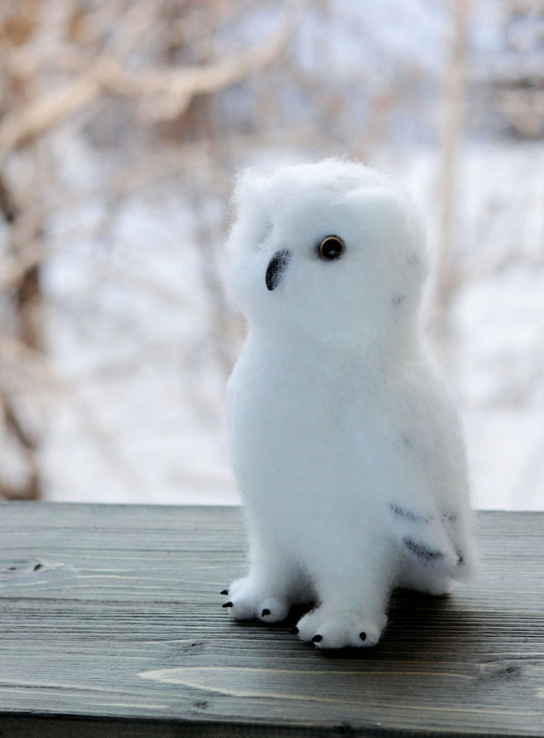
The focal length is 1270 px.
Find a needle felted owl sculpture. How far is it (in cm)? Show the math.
Pixel: (338, 407)
Edges: (319, 163), (360, 643)
Size in the image = √((360 − 319)² + (643 − 163)²) = 482 px
Actual size ≈ 16.5 cm
Depth = focal length × actual size / size in the image = 1270 × 16.5 / 482 = 43.5 cm
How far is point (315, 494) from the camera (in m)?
0.43
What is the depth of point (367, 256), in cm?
42.7
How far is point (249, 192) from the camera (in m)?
0.45
